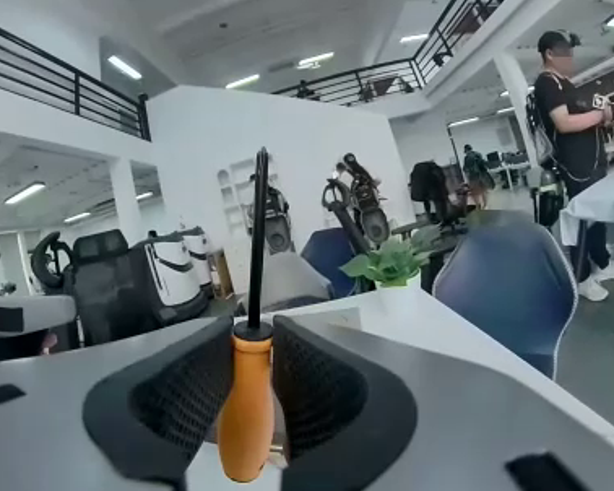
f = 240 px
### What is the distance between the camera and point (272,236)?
It's roughly 282.8 cm from the lens.

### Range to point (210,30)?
The camera is 405.9 cm from point (210,30).

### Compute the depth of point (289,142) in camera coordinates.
The depth is 341.7 cm.

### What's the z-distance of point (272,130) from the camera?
The camera is 338.3 cm from point (272,130).

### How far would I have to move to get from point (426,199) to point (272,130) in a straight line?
About 234.6 cm apart.

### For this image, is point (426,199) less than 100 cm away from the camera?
nope

